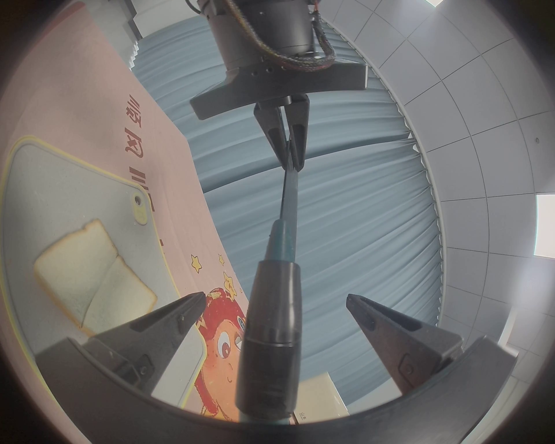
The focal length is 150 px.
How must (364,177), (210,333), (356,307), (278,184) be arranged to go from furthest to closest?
(364,177), (278,184), (210,333), (356,307)

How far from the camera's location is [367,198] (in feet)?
3.78

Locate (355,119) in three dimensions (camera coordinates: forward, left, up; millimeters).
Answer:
(1123, -717, 941)

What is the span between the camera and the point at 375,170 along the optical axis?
3.818 feet

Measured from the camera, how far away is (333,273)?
43.68 inches

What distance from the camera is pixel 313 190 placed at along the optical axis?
42.73 inches

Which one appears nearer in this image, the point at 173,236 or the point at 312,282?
the point at 173,236

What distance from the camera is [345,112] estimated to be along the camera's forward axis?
3.641 feet

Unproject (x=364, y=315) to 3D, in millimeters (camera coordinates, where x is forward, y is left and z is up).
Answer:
(73, -52, -56)

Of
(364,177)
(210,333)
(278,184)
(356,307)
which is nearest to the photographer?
(356,307)

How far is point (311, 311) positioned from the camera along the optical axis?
108.8 centimetres

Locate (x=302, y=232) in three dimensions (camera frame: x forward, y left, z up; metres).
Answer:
(1.074, -0.181, -0.076)

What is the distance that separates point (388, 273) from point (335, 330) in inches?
28.70

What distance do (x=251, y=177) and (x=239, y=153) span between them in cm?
22.3

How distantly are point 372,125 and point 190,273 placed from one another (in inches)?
68.93

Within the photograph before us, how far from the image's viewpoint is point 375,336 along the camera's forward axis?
62 millimetres

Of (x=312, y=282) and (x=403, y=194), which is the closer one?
(x=312, y=282)

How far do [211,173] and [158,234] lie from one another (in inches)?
35.22

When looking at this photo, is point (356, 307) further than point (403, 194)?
No

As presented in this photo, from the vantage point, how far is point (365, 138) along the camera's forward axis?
3.732ft

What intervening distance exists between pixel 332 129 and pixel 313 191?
58.1cm

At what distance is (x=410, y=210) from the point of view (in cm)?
123.6

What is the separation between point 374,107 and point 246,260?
1933mm
